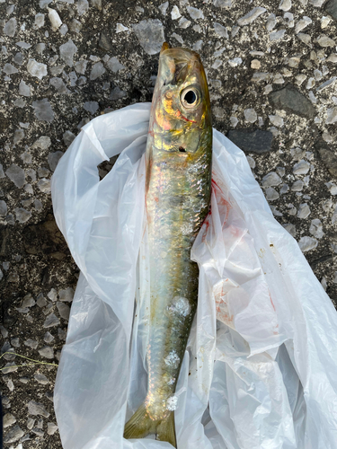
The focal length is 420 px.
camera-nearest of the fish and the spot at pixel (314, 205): the fish
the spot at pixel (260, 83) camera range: 9.5 inches
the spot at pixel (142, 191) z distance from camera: 8.6 inches
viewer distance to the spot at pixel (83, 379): 8.4 inches
